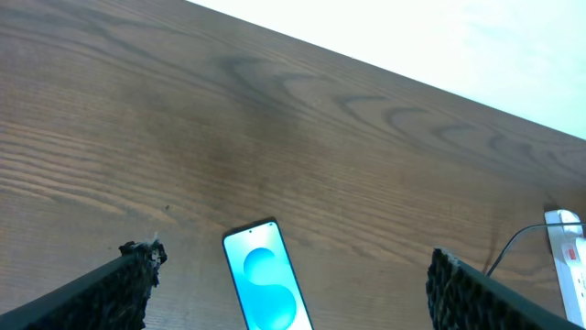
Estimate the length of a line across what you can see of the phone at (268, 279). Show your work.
Real size: about 7.5 cm
Edge pixels: (236, 290), (294, 272)
Apparent size = sqrt((294 - 236)^2 + (290 - 272)^2) = 61 px
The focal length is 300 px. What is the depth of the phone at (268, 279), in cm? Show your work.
Distance = focal length * real size / apparent size = 300 * 7.5 / 61 = 36.9 cm
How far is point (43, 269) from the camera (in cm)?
31.5
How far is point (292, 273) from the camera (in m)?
0.383
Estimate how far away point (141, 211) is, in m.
0.363
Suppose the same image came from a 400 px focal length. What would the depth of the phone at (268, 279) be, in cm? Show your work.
Distance = focal length * real size / apparent size = 400 * 7.5 / 61 = 49.2 cm
